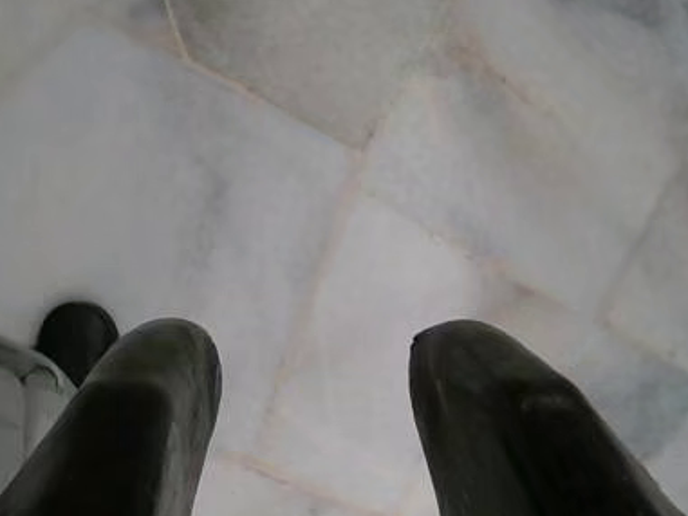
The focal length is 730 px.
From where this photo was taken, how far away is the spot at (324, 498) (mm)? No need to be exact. The z-distance from the camera to the spot at (324, 498) is 649 mm.
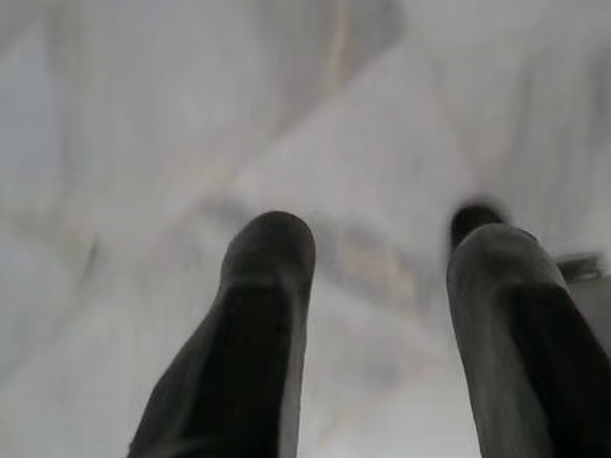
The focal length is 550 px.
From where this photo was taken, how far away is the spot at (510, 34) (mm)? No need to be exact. The z-distance from the camera to the spot at (510, 34) is 598 mm.
